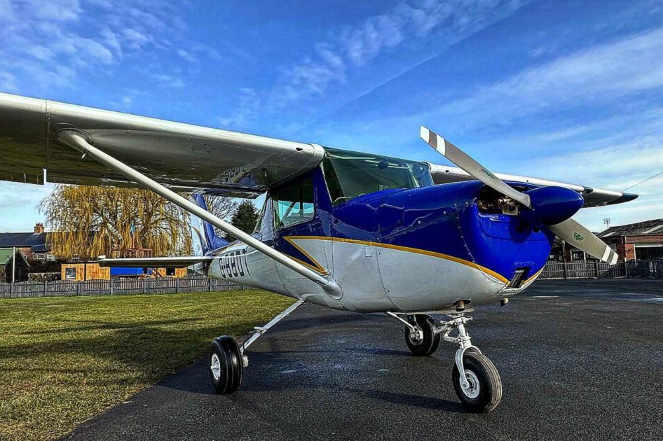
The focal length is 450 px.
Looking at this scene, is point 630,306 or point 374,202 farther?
point 630,306

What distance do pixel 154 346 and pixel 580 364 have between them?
710 centimetres

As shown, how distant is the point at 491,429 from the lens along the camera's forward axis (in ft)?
11.7

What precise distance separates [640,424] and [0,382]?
719 cm

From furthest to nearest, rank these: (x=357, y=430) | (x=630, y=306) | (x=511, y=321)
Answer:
(x=630, y=306) → (x=511, y=321) → (x=357, y=430)

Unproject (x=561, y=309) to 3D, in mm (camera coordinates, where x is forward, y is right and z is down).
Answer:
(12721, 6569, 2556)

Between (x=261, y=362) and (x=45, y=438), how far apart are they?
331cm

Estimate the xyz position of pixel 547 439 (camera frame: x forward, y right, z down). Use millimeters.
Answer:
(3329, 1610, 1641)

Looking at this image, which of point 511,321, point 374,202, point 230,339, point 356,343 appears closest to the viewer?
point 374,202

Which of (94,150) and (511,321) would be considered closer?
(94,150)

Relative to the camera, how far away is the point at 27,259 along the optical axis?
198 ft

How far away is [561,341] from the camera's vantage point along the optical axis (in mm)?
7520

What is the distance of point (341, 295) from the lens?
473 centimetres

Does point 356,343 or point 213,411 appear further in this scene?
point 356,343

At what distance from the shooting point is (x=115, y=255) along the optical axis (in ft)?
120

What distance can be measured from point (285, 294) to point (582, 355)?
4352mm

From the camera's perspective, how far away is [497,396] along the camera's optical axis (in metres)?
3.75

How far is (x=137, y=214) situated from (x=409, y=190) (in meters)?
38.2

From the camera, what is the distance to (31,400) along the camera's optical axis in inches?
193

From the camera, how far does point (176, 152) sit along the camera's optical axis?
205 inches

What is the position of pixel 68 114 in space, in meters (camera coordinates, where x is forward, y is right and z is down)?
(4.25, -2.49, -1.01)

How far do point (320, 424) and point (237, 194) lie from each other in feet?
13.8

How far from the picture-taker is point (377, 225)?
418 centimetres
